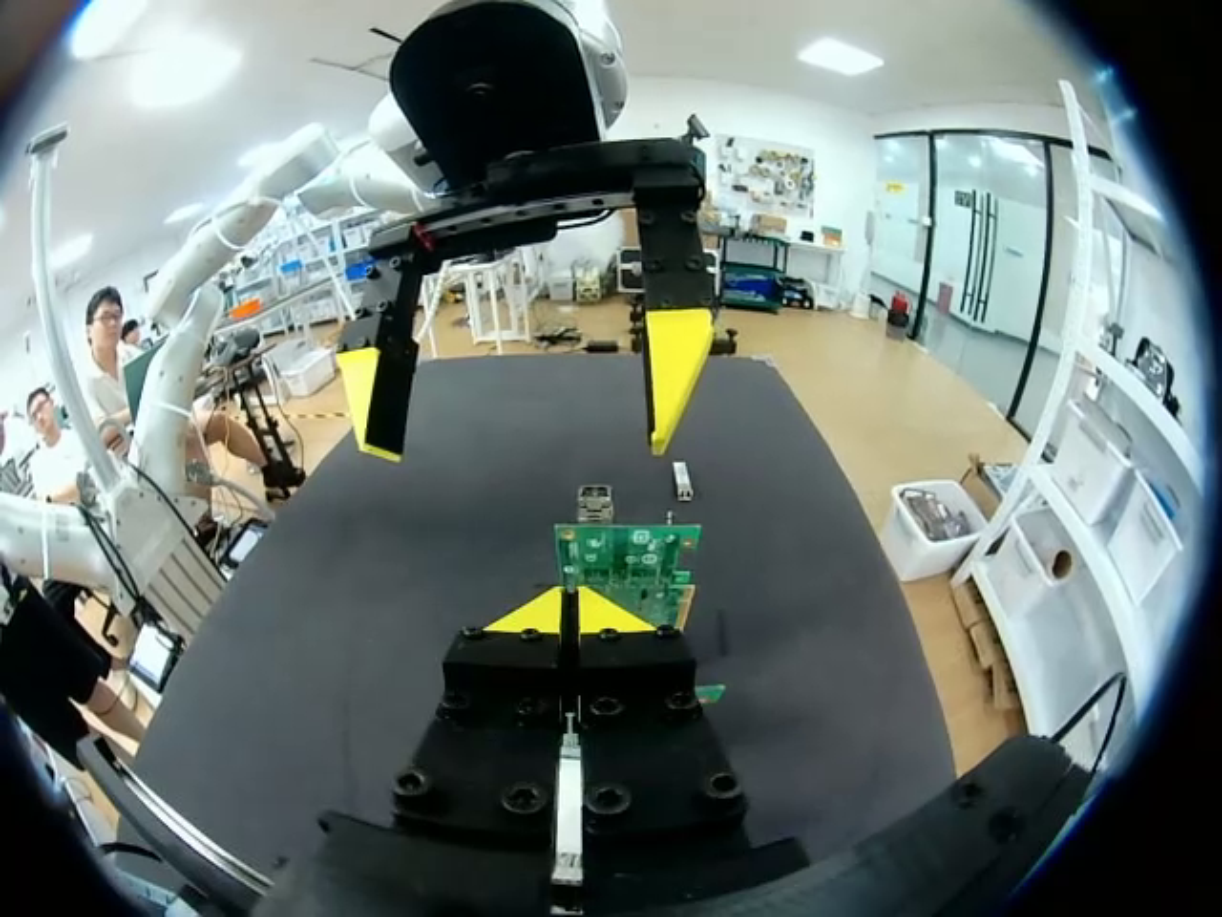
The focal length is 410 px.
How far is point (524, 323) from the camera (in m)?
3.002
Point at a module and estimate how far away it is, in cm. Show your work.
Position in the image: (625, 562)
Endpoints: (559, 573), (689, 576)
Size in the image = sqrt((689 - 559)^2 + (576 - 573)^2) = 130 px
Real size: about 6.4 cm
Distance from the camera = focal length * real size / size in the image = 410 * 6.4 / 130 = 20.2 cm
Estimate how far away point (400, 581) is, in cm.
32.0
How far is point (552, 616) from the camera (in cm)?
9.0
